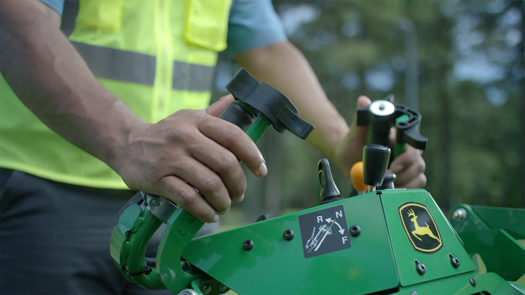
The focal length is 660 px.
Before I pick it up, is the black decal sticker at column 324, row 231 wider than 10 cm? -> Nope.
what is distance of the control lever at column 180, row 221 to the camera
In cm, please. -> 67.4
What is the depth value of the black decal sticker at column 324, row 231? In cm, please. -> 68.1
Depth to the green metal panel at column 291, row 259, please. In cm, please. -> 68.0
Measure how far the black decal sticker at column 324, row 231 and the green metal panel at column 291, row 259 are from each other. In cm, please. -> 4.5
